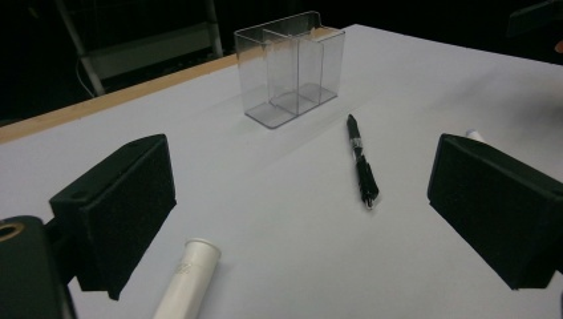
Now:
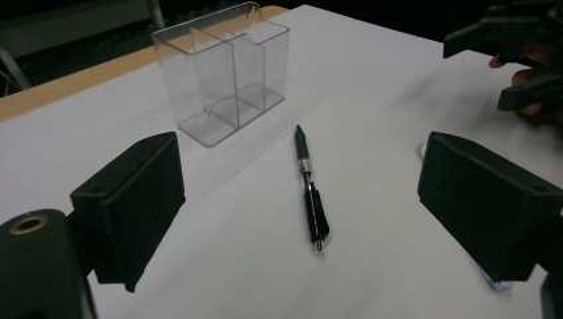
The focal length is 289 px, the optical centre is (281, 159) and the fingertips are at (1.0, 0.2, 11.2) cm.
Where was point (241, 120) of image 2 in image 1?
[299, 109]
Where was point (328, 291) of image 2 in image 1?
[377, 238]
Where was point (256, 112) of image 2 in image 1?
[312, 104]
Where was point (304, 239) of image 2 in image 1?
[356, 199]
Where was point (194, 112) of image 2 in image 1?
[261, 101]
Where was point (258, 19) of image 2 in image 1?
[317, 26]
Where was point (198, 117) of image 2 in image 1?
[264, 106]
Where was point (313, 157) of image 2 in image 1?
[363, 139]
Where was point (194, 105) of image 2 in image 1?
[261, 95]
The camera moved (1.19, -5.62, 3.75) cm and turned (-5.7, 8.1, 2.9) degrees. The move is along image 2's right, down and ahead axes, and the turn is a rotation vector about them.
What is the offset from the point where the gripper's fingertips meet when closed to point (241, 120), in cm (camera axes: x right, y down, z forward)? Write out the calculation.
Same point in image 1: (299, 109)
Lens distortion: small
Without the rotation = (299, 109) rotated by (5.7, -8.1, -2.9) degrees = (255, 79)
Parallax in y = 79 − 120 = -41 px
Pixels from centre = 79 − 159 = -80 px
Depth = (focal length × move down − pixels from centre × move ahead) / parallax = (289 × (-5.62) − (-80) × 3.75) / (-41) = (-1624.18 − (-300)) / (-41) = -1324.18 / (-41) = 32.3 cm
Right of the camera = (x − centre x) × depth / focal length = (241 − 281) × 32.3 / 289 = -4.5 cm
Down from the camera = (y − centre y) × depth / focal length = (120 − 159) × 32.3 / 289 = -4.4 cm
Offset = (right, down, depth) − fingertips = (-4.5, -4.4, 32.3) − (1.0, 0.2, 11.2) = (-5.5, -4.6, 21.1) cm
Between the fingers? no
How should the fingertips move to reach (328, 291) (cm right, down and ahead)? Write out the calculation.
Same point in image 1: (377, 238)
Lens distortion: small
Without the rotation = (377, 238) rotated by (5.7, -8.1, -2.9) degrees = (335, 202)
Parallax in y = 202 − 291 = -89 px
Pixels from centre = 202 − 159 = 43 px
Depth = (focal length × move down − pixels from centre × move ahead) / parallax = (289 × (-5.62) − 43 × 3.75) / (-89) = (-1624.18 − 161.25) / (-89) = -1785.43 / (-89) = 20.1 cm
Right of the camera = (x − centre x) × depth / focal length = (328 − 281) × 20.1 / 289 = 3.3 cm
Down from the camera = (y − centre y) × depth / focal length = (291 − 159) × 20.1 / 289 = 9.2 cm
Offset = (right, down, depth) − fingertips = (3.3, 9.2, 20.1) − (1.0, 0.2, 11.2) = (2.3, 9.0, 8.9) cm
Between the fingers? no
